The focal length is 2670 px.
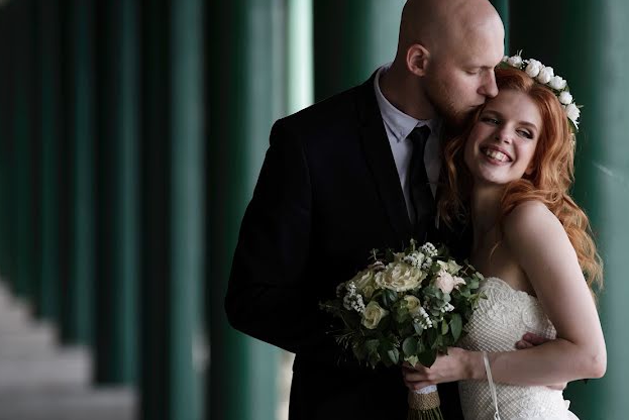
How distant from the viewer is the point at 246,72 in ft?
57.1

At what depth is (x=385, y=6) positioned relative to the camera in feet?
47.1

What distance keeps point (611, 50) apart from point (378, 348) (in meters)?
2.54

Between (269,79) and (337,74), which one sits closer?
(337,74)

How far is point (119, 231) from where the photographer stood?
26.2m

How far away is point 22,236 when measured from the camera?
4451 centimetres

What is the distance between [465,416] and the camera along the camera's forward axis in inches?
319

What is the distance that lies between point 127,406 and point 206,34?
839cm

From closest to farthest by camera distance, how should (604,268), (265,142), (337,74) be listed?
(604,268) < (337,74) < (265,142)

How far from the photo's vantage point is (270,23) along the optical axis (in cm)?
1758

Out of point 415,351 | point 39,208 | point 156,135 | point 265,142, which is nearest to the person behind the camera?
point 415,351

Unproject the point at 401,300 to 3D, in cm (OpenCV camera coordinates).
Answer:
(23, 24, 722)

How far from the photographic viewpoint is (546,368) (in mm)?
7568

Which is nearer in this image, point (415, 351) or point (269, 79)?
point (415, 351)

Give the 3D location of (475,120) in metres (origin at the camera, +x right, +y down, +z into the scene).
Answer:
(0.47, -0.26, 7.78)

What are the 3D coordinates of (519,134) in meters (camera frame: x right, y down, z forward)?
(0.60, -0.22, 7.79)

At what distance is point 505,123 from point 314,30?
23.8 ft

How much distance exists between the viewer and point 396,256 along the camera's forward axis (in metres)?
7.39

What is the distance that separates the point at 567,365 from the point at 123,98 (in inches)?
751

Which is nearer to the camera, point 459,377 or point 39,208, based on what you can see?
point 459,377

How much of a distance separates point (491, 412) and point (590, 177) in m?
1.85

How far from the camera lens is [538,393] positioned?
26.0 feet

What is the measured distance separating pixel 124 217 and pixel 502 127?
18428 millimetres
